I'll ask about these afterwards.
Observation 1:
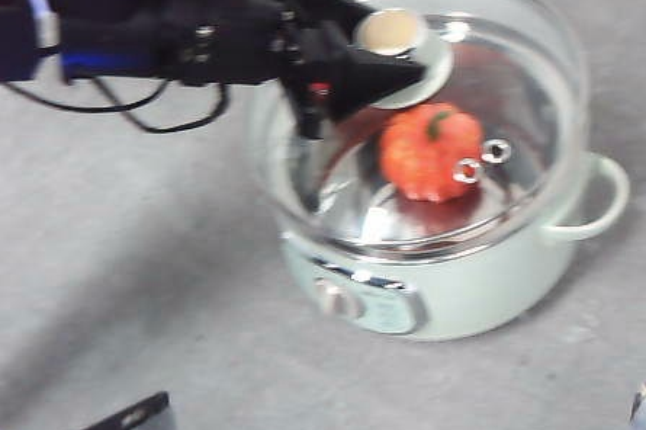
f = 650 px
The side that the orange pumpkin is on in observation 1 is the right.
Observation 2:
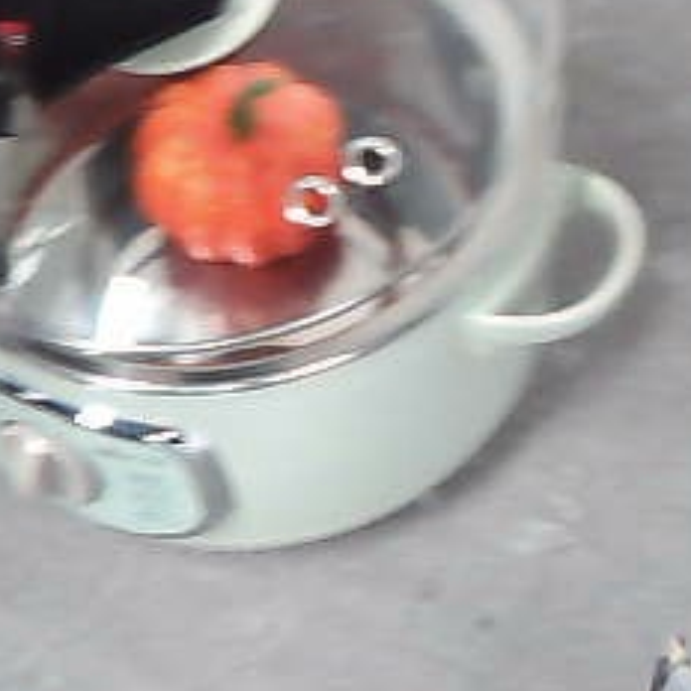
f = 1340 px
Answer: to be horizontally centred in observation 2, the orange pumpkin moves right.
